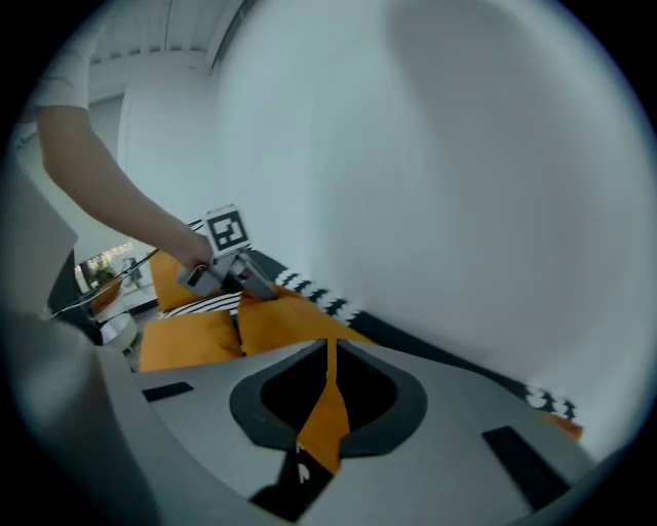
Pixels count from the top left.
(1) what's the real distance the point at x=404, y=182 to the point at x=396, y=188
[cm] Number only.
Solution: 1.6
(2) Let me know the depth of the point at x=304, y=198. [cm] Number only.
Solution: 38.0
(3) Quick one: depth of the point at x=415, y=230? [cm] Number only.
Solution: 21.3
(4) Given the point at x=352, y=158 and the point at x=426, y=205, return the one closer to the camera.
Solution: point at x=426, y=205
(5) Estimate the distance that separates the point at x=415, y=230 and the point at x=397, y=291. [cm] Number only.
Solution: 11.0
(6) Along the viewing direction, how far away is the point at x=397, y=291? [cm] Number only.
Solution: 26.1
